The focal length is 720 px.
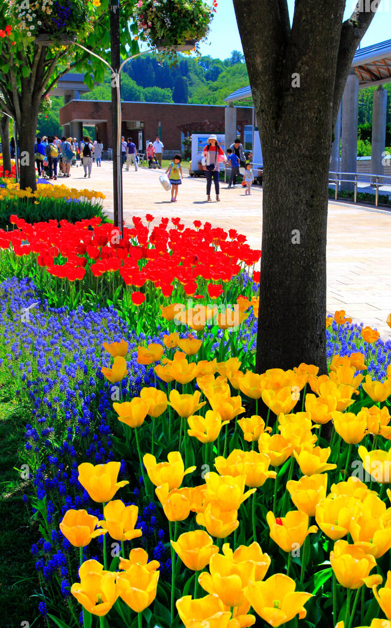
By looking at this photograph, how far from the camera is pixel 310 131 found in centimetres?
348

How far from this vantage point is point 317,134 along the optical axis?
350 cm

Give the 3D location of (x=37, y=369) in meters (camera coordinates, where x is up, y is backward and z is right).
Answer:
(-0.35, -4.56, -1.00)

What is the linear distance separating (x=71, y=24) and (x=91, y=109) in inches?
2455

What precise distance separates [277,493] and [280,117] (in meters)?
1.88

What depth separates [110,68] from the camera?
9.43 m

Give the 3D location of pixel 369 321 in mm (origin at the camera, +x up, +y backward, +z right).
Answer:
(-71, -7056, 1713)

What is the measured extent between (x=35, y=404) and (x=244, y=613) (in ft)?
8.85

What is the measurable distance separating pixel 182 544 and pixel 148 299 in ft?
14.8

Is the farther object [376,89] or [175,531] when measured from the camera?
[376,89]

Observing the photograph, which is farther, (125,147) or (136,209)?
(125,147)

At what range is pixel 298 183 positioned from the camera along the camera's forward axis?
3530 mm

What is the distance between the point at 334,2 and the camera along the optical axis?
3383mm

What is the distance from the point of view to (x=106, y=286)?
6698 mm

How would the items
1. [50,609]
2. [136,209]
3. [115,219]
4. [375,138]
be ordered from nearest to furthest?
1. [50,609]
2. [115,219]
3. [136,209]
4. [375,138]

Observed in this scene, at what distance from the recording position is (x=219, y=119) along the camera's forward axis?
72080 mm

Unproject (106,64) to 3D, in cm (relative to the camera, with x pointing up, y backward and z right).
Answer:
(357, -1049, -127)

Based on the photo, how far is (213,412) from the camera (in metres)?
2.31

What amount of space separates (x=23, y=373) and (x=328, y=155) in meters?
2.43

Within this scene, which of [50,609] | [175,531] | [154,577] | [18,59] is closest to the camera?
[154,577]

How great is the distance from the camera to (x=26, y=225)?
728 cm

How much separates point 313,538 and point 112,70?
26.3ft

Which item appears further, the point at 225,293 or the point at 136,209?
the point at 136,209
